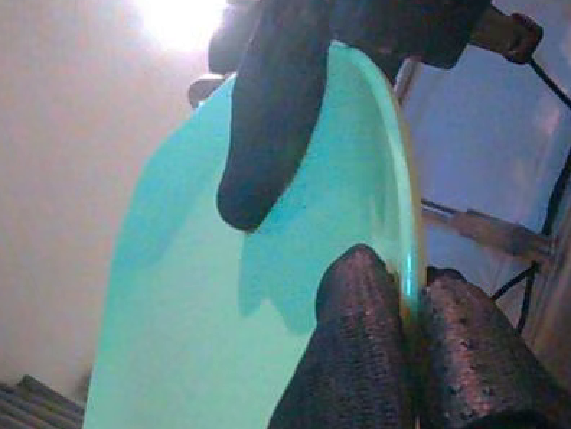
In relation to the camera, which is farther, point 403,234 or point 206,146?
point 206,146

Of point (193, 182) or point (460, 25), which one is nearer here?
point (460, 25)

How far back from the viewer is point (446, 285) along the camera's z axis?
0.264 ft

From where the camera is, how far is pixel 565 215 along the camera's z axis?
55.5 cm

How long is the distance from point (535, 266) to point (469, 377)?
0.512 m

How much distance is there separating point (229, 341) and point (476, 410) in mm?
124

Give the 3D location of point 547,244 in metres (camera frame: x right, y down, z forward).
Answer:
(0.241, 0.028, 0.516)

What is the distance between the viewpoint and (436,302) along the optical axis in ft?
0.252

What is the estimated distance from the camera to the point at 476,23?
0.167 metres

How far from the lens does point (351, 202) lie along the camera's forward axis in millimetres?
139

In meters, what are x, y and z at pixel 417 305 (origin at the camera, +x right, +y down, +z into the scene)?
(0.019, 0.013, 0.082)

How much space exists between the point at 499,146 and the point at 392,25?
0.476 metres

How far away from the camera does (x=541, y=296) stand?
1.703 feet

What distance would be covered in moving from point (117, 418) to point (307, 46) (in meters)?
0.163

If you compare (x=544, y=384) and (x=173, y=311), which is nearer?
(x=544, y=384)

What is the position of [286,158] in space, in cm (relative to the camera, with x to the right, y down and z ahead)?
(0.1, -1.5, 16.6)

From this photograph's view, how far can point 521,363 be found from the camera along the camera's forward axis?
65 mm

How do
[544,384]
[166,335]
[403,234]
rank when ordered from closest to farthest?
[544,384] → [403,234] → [166,335]

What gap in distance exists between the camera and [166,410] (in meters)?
0.199

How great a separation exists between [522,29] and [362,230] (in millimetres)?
101

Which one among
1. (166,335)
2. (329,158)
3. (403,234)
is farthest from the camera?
(166,335)

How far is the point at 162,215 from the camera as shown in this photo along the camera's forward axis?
243mm
